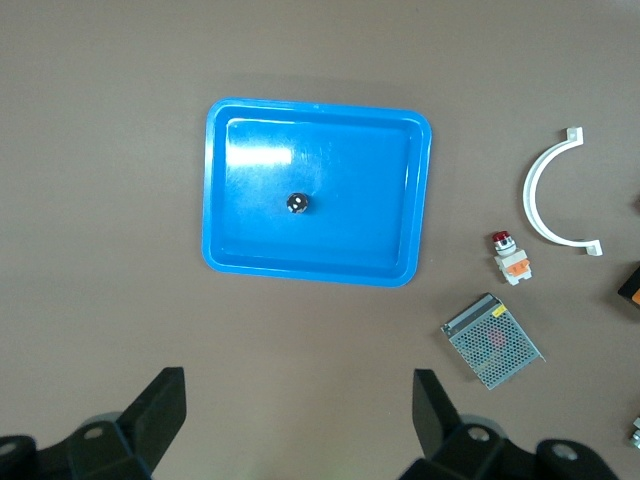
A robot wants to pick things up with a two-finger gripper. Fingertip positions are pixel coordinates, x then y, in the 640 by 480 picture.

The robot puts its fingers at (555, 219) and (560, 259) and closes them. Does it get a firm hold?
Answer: Yes

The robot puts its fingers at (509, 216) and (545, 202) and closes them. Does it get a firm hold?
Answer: Yes

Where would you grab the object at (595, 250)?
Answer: [[515, 206], [537, 201]]

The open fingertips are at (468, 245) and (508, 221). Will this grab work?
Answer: No

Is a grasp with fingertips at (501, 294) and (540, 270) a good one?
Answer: No

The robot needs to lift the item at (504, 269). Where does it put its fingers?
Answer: [[489, 265], [524, 247]]

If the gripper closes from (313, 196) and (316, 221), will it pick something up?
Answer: No

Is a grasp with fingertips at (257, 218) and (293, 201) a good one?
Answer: No

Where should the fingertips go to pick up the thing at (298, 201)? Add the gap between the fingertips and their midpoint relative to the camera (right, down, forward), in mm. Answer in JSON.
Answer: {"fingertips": [[291, 187], [305, 216]], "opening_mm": 49, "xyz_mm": [-37, -64, 591]}

